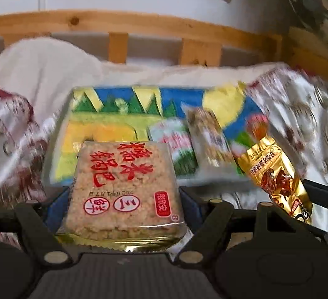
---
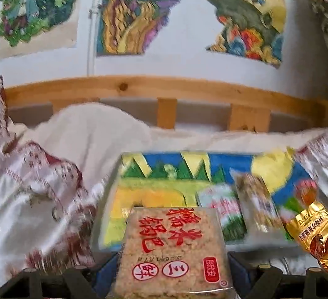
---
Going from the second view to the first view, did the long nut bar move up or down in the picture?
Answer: Up
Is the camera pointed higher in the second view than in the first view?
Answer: Yes
